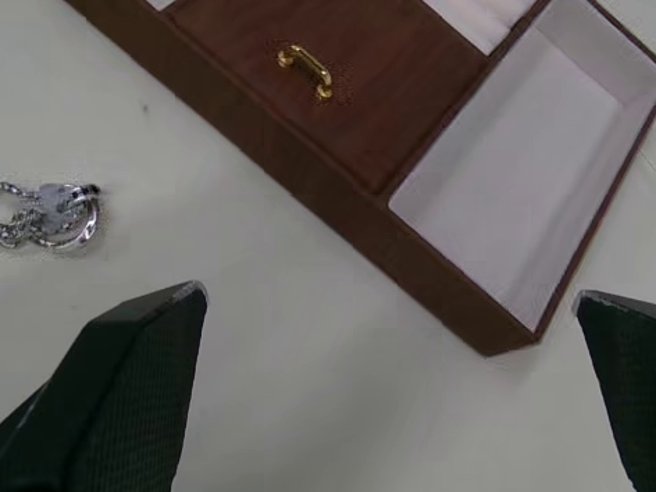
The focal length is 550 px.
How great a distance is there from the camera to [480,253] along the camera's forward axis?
202 millimetres

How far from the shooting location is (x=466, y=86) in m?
0.196

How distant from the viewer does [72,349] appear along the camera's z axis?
0.070m

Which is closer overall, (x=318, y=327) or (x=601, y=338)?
(x=601, y=338)

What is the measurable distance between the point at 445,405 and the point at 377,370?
0.085 feet

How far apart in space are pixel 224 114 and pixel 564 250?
4.93 inches

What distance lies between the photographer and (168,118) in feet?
0.599

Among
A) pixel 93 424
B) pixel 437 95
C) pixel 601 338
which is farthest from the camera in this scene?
pixel 437 95

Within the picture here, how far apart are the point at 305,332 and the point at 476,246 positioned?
0.248 feet

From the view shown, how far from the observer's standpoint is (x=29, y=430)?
0.197 feet

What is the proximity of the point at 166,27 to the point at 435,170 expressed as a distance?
10.7 cm

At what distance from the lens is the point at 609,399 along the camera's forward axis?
0.089 meters

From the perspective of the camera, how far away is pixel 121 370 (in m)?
0.067

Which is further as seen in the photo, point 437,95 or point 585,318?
point 437,95

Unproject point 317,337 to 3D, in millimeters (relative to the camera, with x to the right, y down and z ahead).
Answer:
(-3, 29, 171)

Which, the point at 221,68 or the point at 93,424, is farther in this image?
the point at 221,68

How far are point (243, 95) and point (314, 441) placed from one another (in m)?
0.103

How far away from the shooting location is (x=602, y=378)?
0.091m

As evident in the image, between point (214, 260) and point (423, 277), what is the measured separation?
2.60 inches

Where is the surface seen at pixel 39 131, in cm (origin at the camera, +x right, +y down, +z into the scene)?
(-8.7, -3.4, 16.7)

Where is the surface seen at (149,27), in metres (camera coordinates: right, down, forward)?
(-0.054, -0.066, 0.167)

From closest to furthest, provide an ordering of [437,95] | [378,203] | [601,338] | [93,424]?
[93,424] < [601,338] < [378,203] < [437,95]

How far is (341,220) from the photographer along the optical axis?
0.180 m
